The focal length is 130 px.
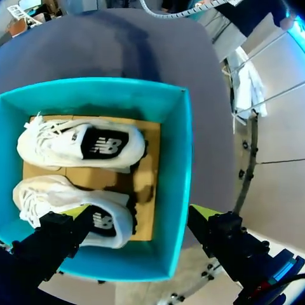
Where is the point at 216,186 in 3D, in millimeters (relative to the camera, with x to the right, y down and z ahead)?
(177, 91, 332)

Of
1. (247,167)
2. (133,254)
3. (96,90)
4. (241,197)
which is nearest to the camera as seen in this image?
(96,90)

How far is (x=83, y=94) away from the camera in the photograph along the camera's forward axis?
187mm

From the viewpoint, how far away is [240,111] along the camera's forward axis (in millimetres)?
1221

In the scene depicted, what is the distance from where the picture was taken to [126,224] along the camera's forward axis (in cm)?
17.9

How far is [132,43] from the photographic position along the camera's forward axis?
1.097 feet

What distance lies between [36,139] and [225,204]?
1.611 feet

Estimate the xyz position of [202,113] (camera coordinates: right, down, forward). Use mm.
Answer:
(140, -108, 346)

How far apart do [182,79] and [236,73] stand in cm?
157.3

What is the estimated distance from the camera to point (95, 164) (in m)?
0.19

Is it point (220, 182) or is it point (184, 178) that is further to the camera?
point (220, 182)

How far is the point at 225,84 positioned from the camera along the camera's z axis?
15.23 inches

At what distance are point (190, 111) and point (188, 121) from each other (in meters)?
0.01

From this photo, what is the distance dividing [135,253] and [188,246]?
171mm

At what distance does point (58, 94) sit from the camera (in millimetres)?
174

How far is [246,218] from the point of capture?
961mm

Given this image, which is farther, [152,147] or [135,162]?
[152,147]
